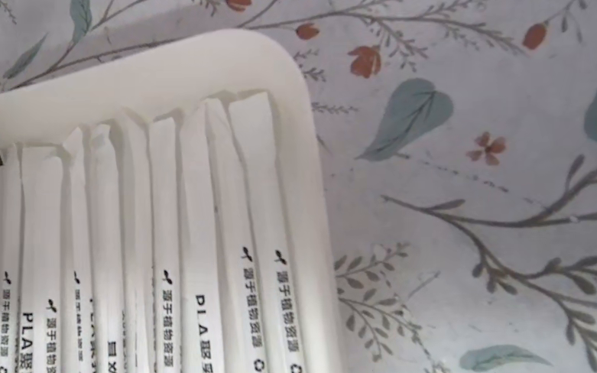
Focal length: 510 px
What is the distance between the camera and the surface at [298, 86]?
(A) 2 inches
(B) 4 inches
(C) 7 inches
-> (C) 7 inches
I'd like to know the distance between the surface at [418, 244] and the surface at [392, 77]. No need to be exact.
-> 2 inches
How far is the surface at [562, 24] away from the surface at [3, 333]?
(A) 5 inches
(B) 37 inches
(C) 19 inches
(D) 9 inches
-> (D) 9 inches
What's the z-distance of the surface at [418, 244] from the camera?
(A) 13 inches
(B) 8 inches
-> (B) 8 inches
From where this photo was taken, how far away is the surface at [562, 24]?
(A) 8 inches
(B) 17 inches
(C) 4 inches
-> (A) 8 inches
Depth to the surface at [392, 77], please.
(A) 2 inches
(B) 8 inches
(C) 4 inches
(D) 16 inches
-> (B) 8 inches
